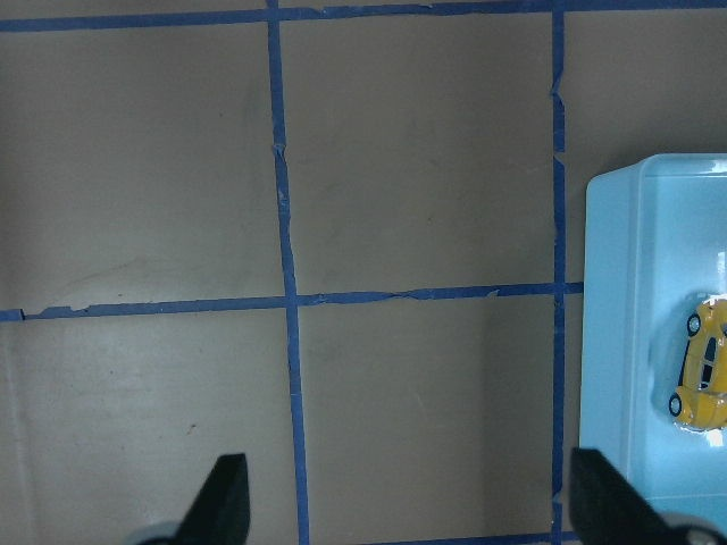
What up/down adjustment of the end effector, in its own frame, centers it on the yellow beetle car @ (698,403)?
down by 3.4 inches
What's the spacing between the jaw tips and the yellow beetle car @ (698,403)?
15.9 inches
